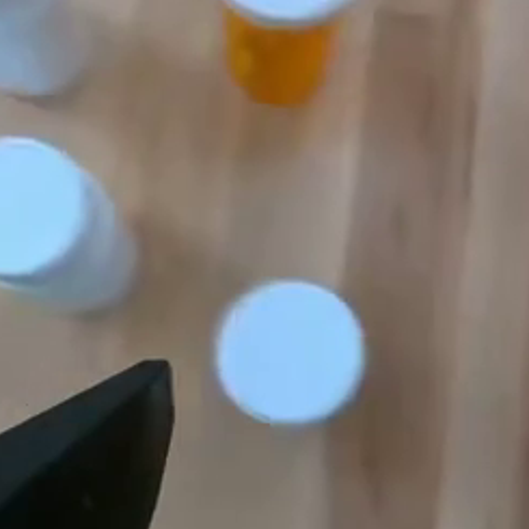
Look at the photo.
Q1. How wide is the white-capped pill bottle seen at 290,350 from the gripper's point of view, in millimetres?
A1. About 37 mm.

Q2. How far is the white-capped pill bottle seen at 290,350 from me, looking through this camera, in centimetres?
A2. About 17.5 cm.

